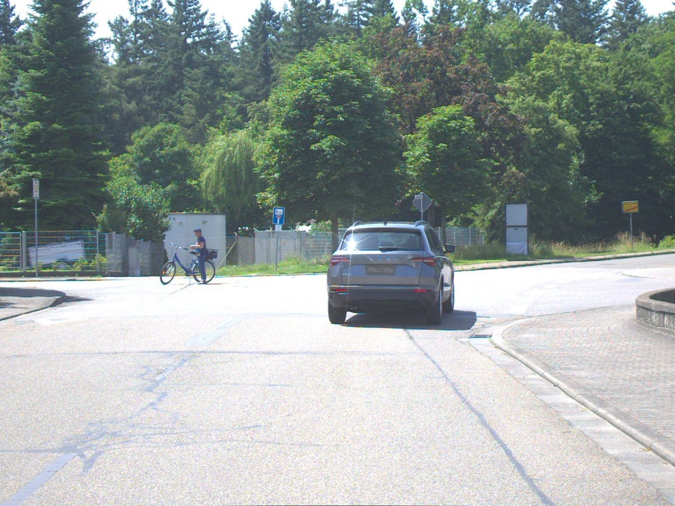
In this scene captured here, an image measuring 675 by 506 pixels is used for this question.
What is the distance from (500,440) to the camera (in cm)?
1041

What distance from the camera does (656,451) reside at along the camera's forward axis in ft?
33.1

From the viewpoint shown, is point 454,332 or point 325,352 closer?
point 325,352

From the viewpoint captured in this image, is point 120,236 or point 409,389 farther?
point 120,236

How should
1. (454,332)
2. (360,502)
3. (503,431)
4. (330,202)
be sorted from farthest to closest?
1. (330,202)
2. (454,332)
3. (503,431)
4. (360,502)

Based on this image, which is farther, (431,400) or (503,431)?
(431,400)

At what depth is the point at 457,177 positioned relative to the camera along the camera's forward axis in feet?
214

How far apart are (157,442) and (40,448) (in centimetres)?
91

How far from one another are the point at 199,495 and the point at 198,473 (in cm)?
61

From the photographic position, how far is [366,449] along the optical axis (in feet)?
33.1

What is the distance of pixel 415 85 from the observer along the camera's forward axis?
71292 millimetres

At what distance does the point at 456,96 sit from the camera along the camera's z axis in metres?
72.2

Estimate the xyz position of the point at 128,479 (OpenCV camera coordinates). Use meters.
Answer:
(-1.27, 1.37, 8.80)

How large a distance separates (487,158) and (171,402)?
2122 inches

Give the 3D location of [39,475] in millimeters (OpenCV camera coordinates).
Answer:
(-1852, 1372, 8982)

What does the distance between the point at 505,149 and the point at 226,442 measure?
59600 millimetres

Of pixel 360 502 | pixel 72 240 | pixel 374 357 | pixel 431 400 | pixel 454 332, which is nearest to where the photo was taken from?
pixel 360 502

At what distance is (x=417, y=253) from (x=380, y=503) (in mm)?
13675

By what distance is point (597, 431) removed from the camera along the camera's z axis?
11085 mm

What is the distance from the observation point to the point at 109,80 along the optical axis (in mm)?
58083

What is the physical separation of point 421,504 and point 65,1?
168 ft

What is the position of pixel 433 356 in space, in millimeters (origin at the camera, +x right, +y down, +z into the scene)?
(1151, 1230, 17361)

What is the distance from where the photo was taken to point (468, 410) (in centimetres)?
1212
